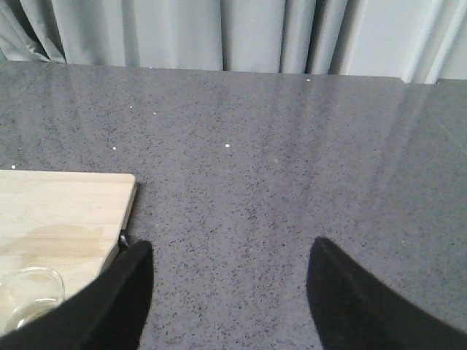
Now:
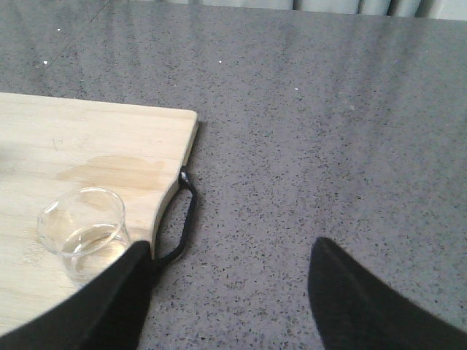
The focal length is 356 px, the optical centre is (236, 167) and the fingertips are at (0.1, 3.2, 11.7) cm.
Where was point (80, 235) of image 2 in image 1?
[22, 311]
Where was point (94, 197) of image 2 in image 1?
[34, 276]
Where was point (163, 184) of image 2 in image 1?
[103, 249]
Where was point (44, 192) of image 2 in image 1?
out of view
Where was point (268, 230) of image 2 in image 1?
[204, 283]
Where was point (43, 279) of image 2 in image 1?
out of view
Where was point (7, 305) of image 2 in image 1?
out of view
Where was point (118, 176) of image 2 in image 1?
[59, 246]
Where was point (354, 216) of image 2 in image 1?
[279, 262]
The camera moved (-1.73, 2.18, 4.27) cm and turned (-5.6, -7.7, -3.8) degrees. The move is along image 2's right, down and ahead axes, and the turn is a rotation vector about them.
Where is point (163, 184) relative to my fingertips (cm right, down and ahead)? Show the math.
In image 1: (103, 249)
Lens distortion: small
Corrected for the turn = (103, 249) rotated by (5.6, 7.7, 3.8) degrees = (153, 204)
Disparity in y = 204 − 184 = 20 px
Pixels from centre = 204 − 167 = 37 px
Depth = (focal length × move down − pixels from centre × move ahead) ÷ disparity = (356 × 2.18 − 37 × 4.27) ÷ 20 = (776.08 − 157.99) ÷ 20 = 618.09 ÷ 20 = 30.9 cm
Right of the camera = (x − centre x) × depth ÷ focal length = (163 − 236) × 30.9 ÷ 356 = -6.3 cm
Down from the camera = (y − centre y) × depth ÷ focal length = (184 − 167) × 30.9 ÷ 356 = 1.5 cm
Offset = (right, down, depth) − fingertips = (-6.3, 1.5, 30.9) − (0.1, 3.2, 11.7) = (-6.4, -1.7, 19.2) cm
Between the fingers? no
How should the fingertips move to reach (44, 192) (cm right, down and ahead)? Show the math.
In image 1: out of view, so can't triangulate
Depth by eye ≈ 30.3 cm
Right of the camera ≈ -16.1 cm
Down from the camera ≈ 2.2 cm
Offset = (right, down, depth) − fingertips = (-16.1, 2.2, 30.3) − (0.1, 3.2, 11.7) = (-16.2, -1.0, 18.6) cm
Between the fingers? no
